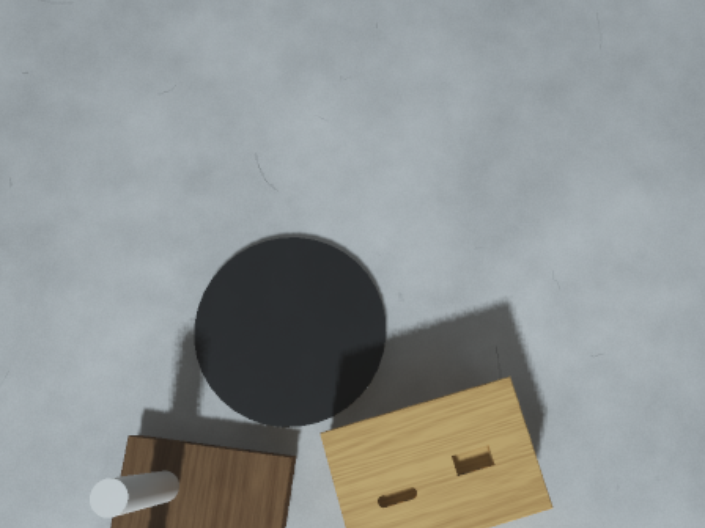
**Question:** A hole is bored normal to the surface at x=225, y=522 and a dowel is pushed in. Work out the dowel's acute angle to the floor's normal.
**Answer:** approx. 0°

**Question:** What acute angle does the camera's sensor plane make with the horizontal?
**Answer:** approx. 15°

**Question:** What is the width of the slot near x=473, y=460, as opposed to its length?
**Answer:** approx. 0.8 centimeters

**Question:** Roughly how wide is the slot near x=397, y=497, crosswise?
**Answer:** approx. 0.5 centimeters

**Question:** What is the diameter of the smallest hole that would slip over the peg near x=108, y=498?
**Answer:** approx. 1.4 centimeters

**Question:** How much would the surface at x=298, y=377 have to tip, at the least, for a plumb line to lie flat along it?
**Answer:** approx. 90°

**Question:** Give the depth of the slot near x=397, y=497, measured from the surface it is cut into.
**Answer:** approx. 0.5 centimeters

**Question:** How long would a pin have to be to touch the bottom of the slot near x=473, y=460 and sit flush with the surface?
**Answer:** approx. 0.7 centimeters

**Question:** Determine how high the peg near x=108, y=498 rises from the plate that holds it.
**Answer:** approx. 6.0 centimeters

